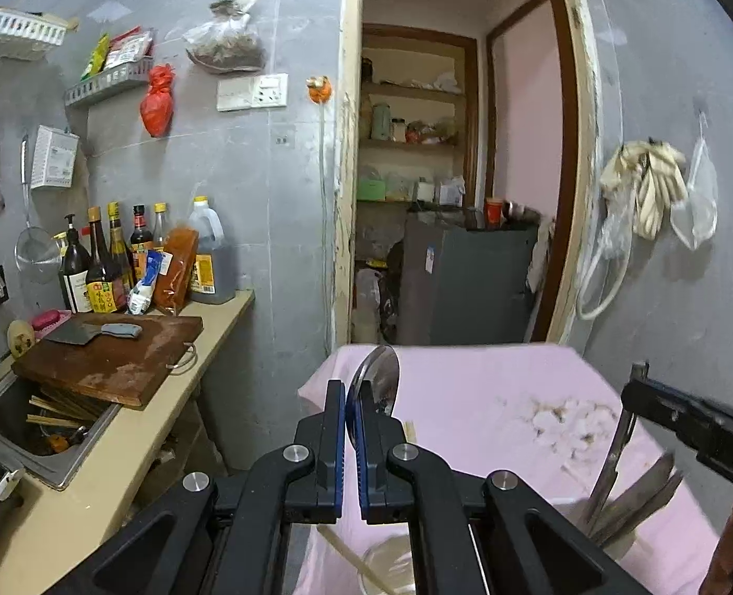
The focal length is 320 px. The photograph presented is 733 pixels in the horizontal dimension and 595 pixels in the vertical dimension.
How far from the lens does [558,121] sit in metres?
1.021

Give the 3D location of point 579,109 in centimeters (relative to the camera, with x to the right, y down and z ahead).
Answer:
(65.9, -57.5, 69.4)

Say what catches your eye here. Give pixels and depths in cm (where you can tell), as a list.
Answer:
- steel spoon [378, 377]: 12.5 cm
- doorway [457, 205]
- counter [132, 445]: 29.0 cm
- sink [26, 428]

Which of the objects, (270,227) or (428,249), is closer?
(270,227)

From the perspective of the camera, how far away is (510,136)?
1.466 m

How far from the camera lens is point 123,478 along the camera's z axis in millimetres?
241

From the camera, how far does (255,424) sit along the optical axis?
0.956 metres

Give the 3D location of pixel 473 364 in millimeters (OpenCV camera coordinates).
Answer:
(188, 116, 531)

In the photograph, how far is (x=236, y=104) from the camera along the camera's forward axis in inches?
24.31

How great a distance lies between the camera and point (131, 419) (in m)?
0.330

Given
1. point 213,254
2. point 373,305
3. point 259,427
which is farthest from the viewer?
point 373,305

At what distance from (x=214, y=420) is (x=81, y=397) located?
2.197ft

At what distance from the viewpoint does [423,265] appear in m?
1.362

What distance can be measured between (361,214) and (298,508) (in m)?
2.001

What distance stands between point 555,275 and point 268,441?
1.120 meters

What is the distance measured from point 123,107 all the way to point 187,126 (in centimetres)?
24.3

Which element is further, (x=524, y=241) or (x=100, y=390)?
(x=524, y=241)

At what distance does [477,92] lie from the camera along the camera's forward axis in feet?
5.388
